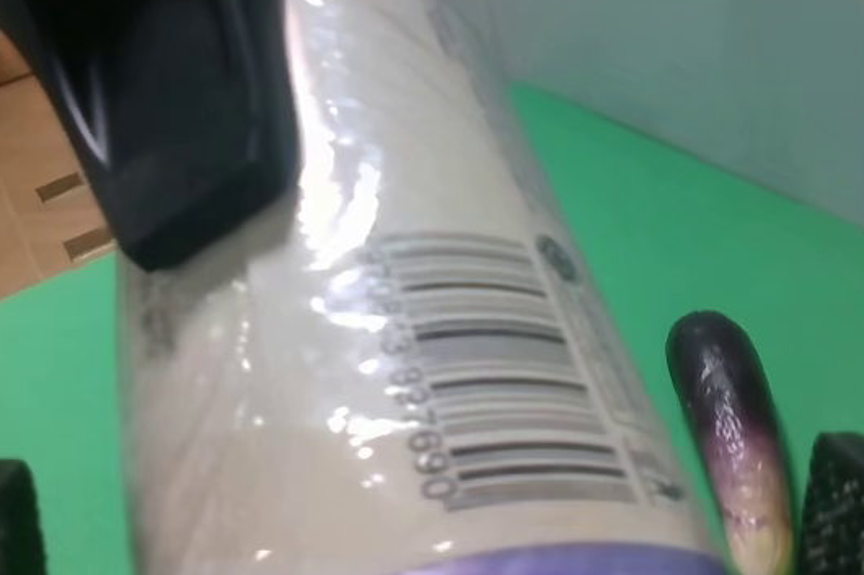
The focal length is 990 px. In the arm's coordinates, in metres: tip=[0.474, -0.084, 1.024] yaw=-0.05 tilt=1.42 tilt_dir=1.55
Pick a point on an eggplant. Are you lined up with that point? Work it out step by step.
Eggplant: pixel (719, 380)
Where the gripper would land if lowered straight down: (408, 486)
Error right in the image ≈ 0.117 m
Error up in the image ≈ 0.277 m
Image right, in the arm's axes = (cos(yaw), sin(yaw)) = (cos(-0.05), sin(-0.05)) = (0.999, -0.050)
Image up, in the arm's axes = (-sin(yaw), cos(yaw)) = (0.050, 0.999)
Move = error right × image right + error up × image up = 0.117 × (0.999, -0.050) + 0.277 × (0.050, 0.999) = (0.131, 0.271) m
Goal = tip + move = (0.474, -0.084) + (0.131, 0.271) = (0.605, 0.187) m
Distance to move = √(0.131² + 0.271²) = 0.301 m
Lined up (within 0.02 m)? 0.301 ≥ 0.02, so no
